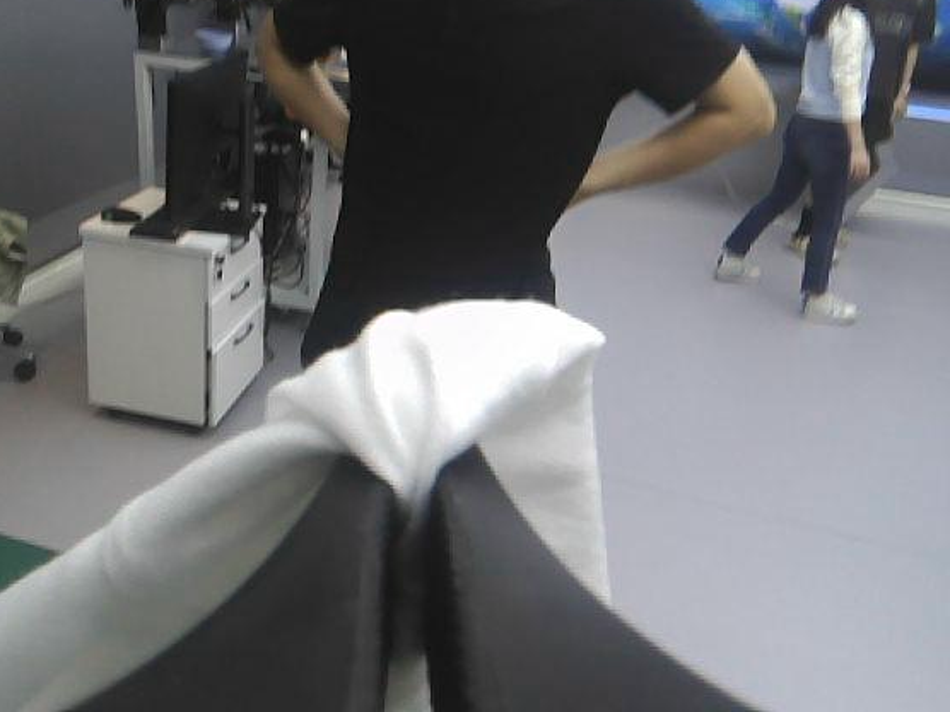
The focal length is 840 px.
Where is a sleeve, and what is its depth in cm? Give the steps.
Position in the image: (674, 55)
Opposite edges: (621, 2), (706, 88)
Size in pixels = √((706 − 621)² + (88 − 2)²) = 121 px
Actual size ≈ 16.9 cm
Distance = focal length × actual size / size in pixels = 840 × 16.9 / 121 = 117.3 cm
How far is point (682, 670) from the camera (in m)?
0.066
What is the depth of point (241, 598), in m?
0.076
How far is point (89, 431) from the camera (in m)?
2.683
